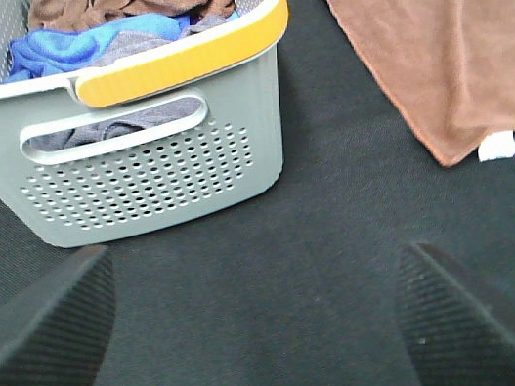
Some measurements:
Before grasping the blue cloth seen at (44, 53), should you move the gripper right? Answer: No.
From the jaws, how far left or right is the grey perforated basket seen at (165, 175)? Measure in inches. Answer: Left by 2.5 inches.
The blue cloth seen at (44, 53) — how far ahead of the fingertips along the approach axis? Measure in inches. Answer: Roughly 14.8 inches.
